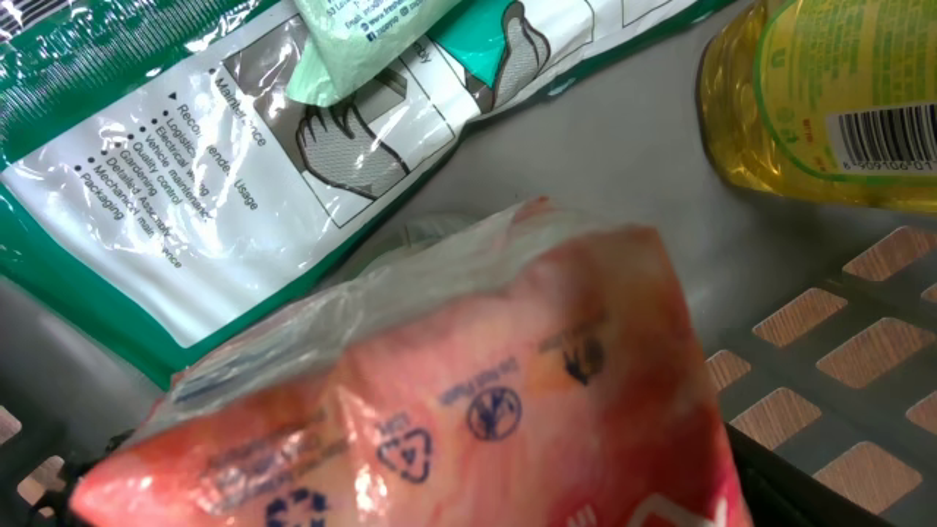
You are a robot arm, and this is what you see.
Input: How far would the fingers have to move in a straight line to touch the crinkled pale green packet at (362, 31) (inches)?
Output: About 3.4 inches
